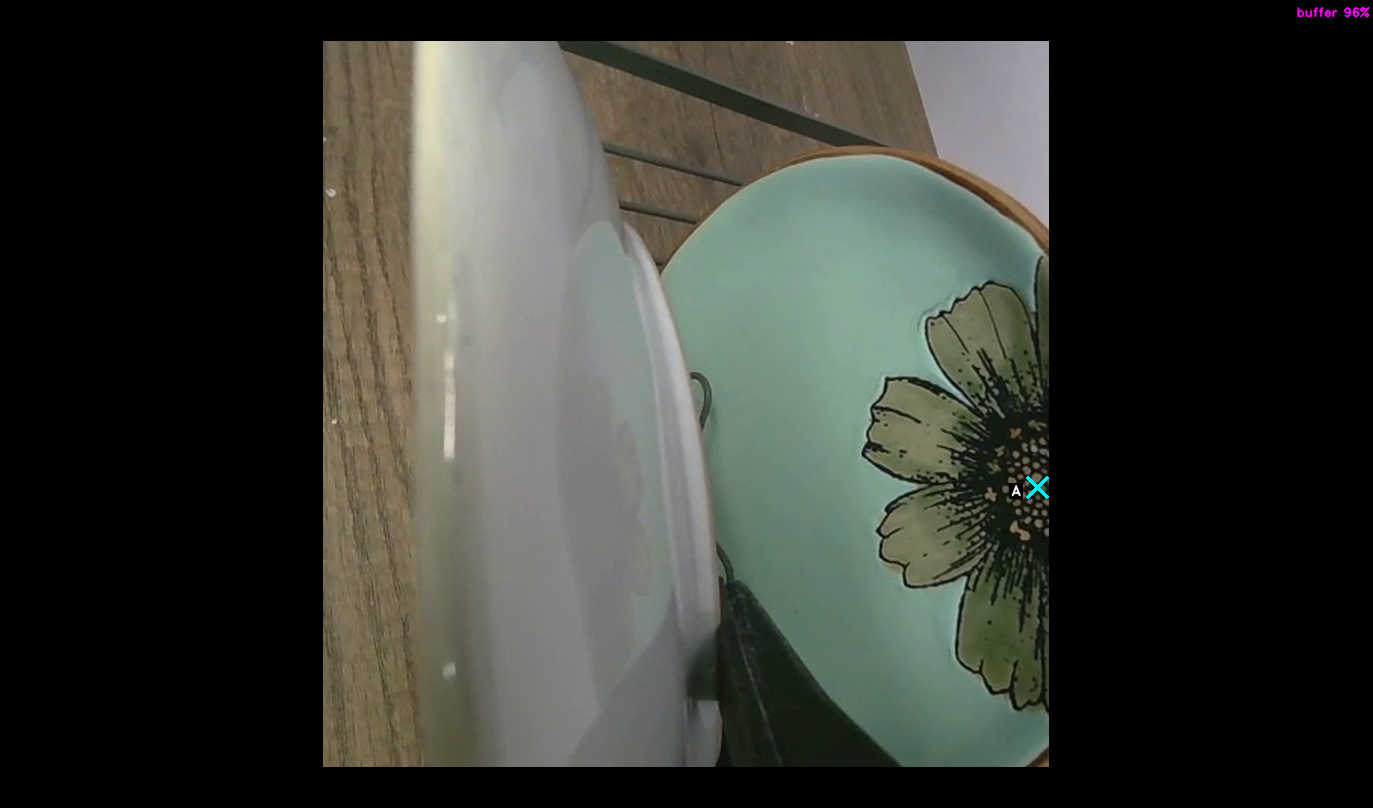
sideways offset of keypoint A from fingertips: Right by 8.7 cm.
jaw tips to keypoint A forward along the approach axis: 4.4 cm.
